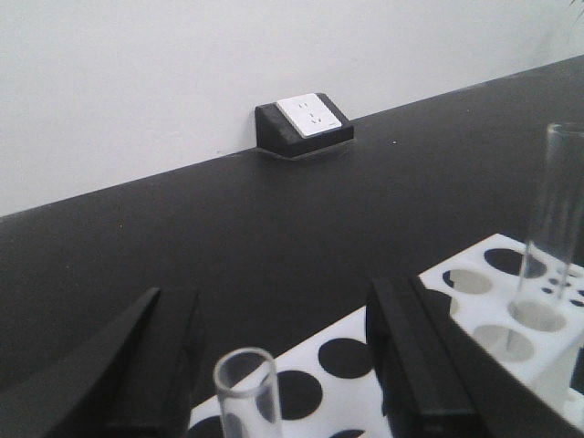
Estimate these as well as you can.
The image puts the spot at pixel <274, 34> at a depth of 72 cm.
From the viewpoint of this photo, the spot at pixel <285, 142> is 71 cm away.
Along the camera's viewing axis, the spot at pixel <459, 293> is 23 cm out.
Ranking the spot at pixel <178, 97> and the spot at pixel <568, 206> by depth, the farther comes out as the spot at pixel <178, 97>.
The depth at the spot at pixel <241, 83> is 71 cm.
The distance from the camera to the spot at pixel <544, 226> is 19 cm.
